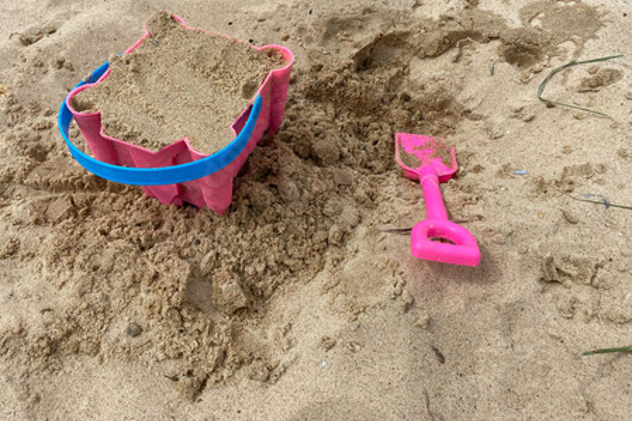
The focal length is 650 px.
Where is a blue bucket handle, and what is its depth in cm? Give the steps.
Location: (165, 171)
Endpoints: (68, 147), (239, 154)
Apparent size = √((239 - 68)² + (154 - 147)²) = 171 px
Real size ≈ 14.0 cm
Distance from the camera = focal length · real size / apparent size = 650 · 14.0 / 171 = 53.2 cm
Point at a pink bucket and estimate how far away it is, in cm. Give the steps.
Location: (182, 148)
Endpoints: (97, 159), (283, 117)
Apparent size = √((283 - 97)² + (159 - 117)²) = 191 px
Real size ≈ 17.1 cm
Distance from the camera = focal length · real size / apparent size = 650 · 17.1 / 191 = 58.2 cm
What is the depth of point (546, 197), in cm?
63.0
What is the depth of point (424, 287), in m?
0.58
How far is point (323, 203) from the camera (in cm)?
64.2
